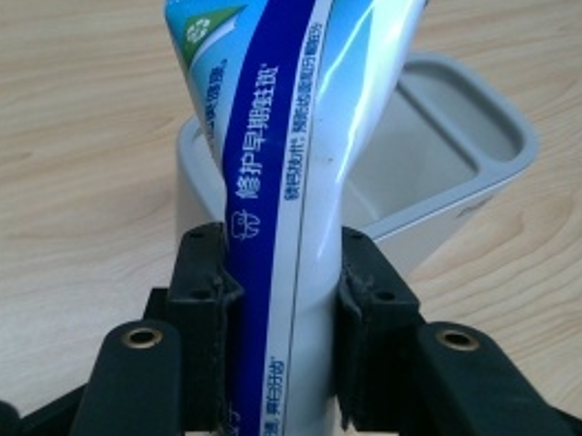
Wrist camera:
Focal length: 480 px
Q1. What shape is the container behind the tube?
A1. It is roughly rectangular with rounded corners.

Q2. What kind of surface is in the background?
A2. It is a light surface with a wood-grain pattern.

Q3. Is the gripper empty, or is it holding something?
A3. It is holding a blue and white tube between its two jaws.

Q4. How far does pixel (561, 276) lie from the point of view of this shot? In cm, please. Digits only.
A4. 33.6

